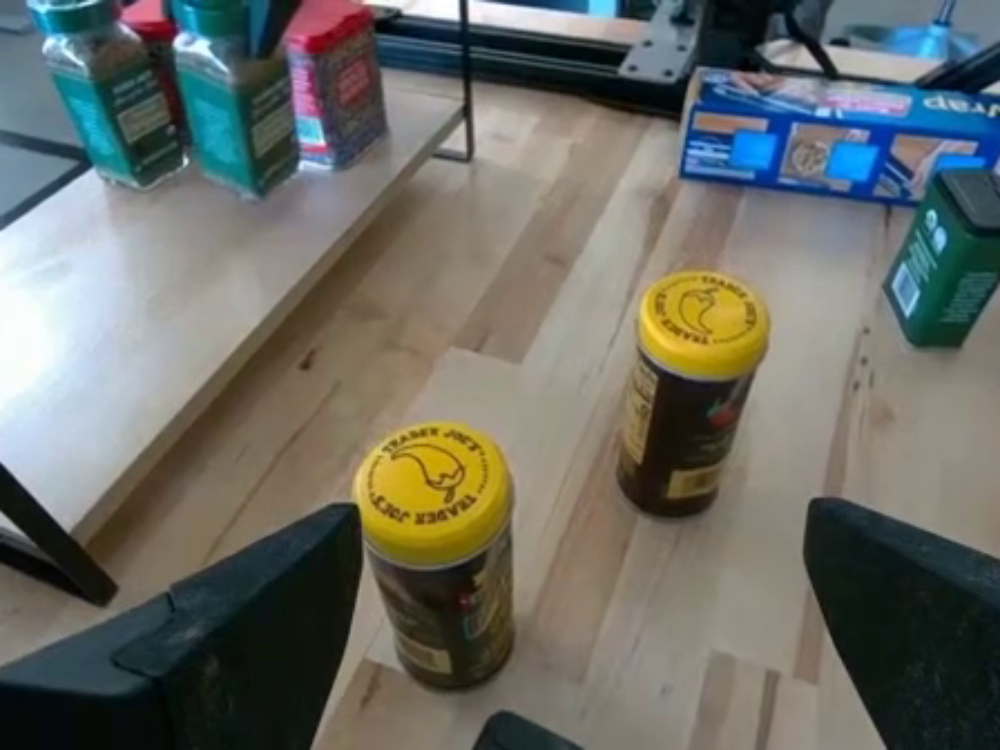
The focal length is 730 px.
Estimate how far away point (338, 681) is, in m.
0.289
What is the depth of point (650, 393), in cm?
28.5
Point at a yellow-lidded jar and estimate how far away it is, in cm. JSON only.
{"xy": [431, 492], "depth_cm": 21.5}
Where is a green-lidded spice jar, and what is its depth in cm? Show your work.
Location: (94, 52)
Endpoints: (64, 103), (150, 70)
Size in pixels = sqrt((150 - 64)^2 + (103 - 70)^2) = 92 px
Real size ≈ 5.1 cm
Depth = focal length * real size / size in pixels = 730 * 5.1 / 92 = 40.5 cm
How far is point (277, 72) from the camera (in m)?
0.382
